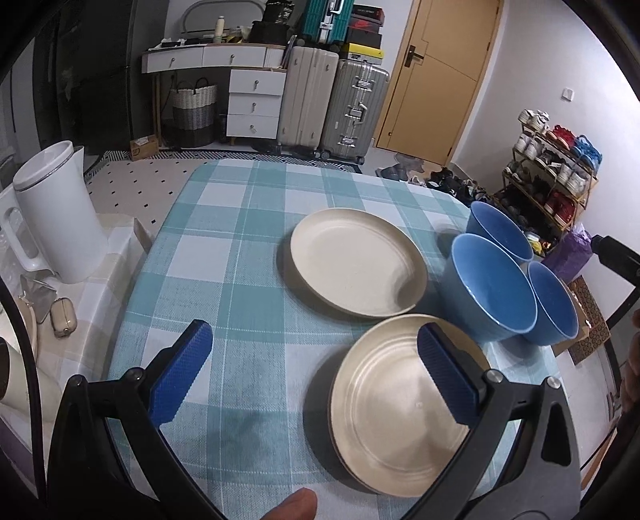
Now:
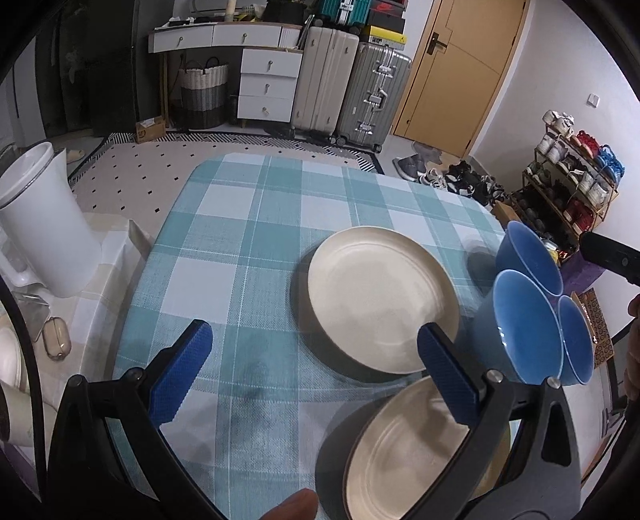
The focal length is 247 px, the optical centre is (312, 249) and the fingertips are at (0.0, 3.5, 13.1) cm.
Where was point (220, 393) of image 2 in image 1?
[216, 337]
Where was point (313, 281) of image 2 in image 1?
[296, 249]
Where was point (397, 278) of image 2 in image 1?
[370, 248]
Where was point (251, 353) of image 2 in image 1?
[244, 304]
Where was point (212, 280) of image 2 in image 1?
[211, 251]
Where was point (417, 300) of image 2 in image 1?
[389, 266]
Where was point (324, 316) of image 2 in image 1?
[306, 275]
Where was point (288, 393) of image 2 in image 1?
[275, 336]
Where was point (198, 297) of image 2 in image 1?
[199, 263]
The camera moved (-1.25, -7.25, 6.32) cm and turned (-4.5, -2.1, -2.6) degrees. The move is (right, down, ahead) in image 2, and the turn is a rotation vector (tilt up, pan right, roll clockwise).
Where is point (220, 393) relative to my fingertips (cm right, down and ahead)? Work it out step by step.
Match in image 1: (216, 337)
Lens distortion: too large to triangulate
Depth ≈ 21.0 cm
Right of the camera ≈ -9.5 cm
Down from the camera ≈ 15.0 cm
From the fingertips = (right, down, depth) - fingertips = (-9.5, 15.0, 21.0) - (0.0, 3.5, 13.1) = (-9.5, 11.5, 7.9) cm
Between the fingers? no
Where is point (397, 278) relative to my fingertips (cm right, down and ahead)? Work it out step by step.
Match in image 1: (370, 248)
Lens distortion: small
Corrected for the turn = (370, 248) rotated by (4.5, 2.1, 2.6) degrees = (380, 231)
Parallax in y = 231 - 278 = -47 px
Pixels from centre = 231 - 249 = -18 px
Depth = (focal length · move down - pixels from centre · move ahead) / parallax = (247 · (-7.25) - (-18) · 6.32) / (-47) = (-1790.75 - (-113.76)) / (-47) = -1676.99 / (-47) = 35.7 cm
Right of the camera ≈ 12.9 cm
Down from the camera ≈ 4.5 cm
From the fingertips = (right, down, depth) - fingertips = (12.9, 4.5, 35.7) - (0.0, 3.5, 13.1) = (12.9, 1.0, 22.6) cm
Between the fingers? no
